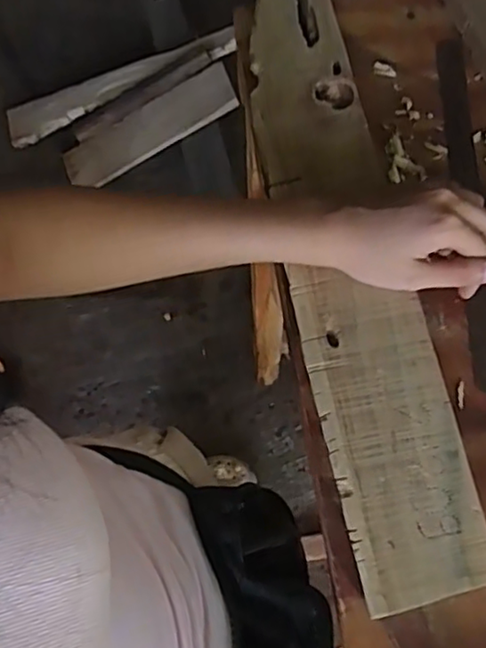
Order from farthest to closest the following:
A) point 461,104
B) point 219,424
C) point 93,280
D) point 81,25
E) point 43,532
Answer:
point 81,25 → point 219,424 → point 461,104 → point 93,280 → point 43,532

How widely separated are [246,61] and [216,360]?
916mm

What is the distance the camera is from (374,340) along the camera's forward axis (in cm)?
41.5

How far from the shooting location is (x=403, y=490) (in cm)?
37.3

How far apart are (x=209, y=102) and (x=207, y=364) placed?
60.1cm

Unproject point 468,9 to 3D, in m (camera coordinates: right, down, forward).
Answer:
(0.191, -0.263, 0.539)

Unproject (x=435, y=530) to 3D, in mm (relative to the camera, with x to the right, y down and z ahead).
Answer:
(117, 125, 363)

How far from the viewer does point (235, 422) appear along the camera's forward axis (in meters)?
1.336

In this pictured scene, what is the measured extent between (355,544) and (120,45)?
62.24 inches

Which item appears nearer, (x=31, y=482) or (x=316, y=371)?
(x=31, y=482)

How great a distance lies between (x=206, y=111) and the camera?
1482 millimetres

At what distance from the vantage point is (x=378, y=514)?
14.48 inches

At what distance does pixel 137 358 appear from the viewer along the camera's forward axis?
1.431m

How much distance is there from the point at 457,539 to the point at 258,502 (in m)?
0.140

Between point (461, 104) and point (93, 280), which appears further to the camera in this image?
point (461, 104)

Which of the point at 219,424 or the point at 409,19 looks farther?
the point at 219,424

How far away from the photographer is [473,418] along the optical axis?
1.347 feet

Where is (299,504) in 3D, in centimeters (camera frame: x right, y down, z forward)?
(11.6, 37.0, 125.1)

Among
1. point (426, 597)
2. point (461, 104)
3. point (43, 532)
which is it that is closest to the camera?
point (43, 532)

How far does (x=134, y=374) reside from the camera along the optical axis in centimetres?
142.9

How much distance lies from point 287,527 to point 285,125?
0.299m

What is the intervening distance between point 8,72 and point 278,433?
3.916 feet

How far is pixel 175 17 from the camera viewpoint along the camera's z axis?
72.12 inches
